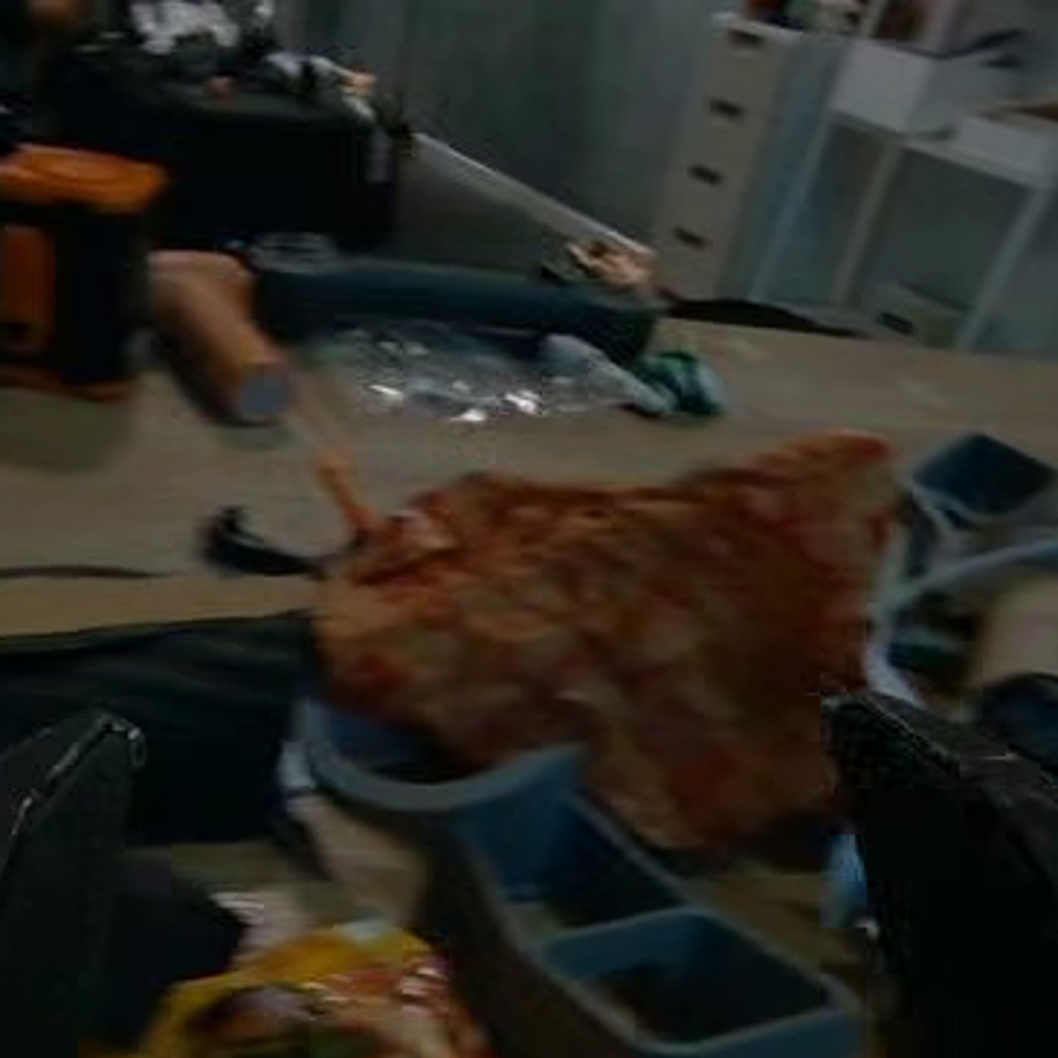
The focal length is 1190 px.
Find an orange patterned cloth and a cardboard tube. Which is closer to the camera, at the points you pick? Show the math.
Orange patterned cloth: at (668, 627), depth ≈ 29.7 cm
Cardboard tube: at (198, 288), depth ≈ 52.3 cm
Comparison: 29.7 < 52.3
Closer: orange patterned cloth
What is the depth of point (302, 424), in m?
0.494
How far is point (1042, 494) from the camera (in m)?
0.457
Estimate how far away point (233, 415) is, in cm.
48.3
